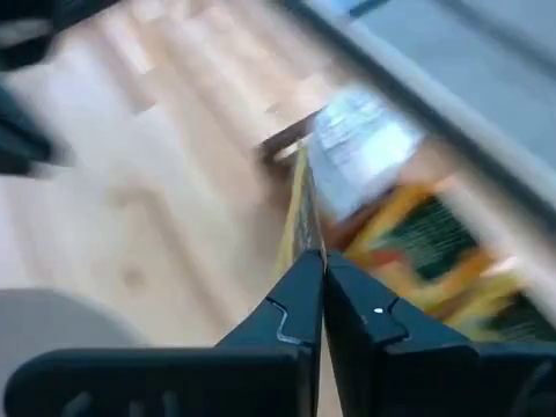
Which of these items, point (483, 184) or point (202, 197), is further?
point (202, 197)

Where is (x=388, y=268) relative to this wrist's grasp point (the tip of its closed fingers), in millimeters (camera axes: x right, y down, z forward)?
(55, 19, 126)

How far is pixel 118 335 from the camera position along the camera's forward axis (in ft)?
0.950

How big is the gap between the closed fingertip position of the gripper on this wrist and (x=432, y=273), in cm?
13.1

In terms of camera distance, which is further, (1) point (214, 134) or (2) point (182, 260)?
(1) point (214, 134)

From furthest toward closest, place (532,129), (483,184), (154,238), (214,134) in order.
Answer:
(532,129) → (214,134) → (154,238) → (483,184)

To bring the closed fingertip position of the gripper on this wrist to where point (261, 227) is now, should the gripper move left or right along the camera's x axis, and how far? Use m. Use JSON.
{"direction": "left", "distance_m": 0.028}

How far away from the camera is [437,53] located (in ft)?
4.731

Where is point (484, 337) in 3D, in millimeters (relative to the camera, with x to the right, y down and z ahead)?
(108, 67, 191)

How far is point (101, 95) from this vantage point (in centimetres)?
41.7

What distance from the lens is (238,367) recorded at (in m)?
0.034

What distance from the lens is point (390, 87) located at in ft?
1.134

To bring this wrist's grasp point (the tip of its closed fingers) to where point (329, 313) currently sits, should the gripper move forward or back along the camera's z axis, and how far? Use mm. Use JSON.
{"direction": "back", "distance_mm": 18}

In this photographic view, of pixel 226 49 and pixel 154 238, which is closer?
pixel 154 238

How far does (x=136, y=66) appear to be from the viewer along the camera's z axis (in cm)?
43.0

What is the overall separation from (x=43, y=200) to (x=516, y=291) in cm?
38.9

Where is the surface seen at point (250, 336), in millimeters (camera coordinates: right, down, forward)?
(-4, 21, 61)

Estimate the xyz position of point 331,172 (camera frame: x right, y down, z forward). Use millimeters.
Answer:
(37, -25, 255)

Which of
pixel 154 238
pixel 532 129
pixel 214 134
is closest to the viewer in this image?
pixel 154 238

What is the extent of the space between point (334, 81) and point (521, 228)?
0.213 meters

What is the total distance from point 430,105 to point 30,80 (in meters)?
0.448

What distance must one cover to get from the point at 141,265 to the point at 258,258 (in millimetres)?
98

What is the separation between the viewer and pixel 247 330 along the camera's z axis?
63mm

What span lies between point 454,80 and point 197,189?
1352 millimetres

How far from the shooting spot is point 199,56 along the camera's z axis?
420 millimetres

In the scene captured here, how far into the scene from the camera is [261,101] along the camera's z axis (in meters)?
0.374

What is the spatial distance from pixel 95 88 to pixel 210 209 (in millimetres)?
220
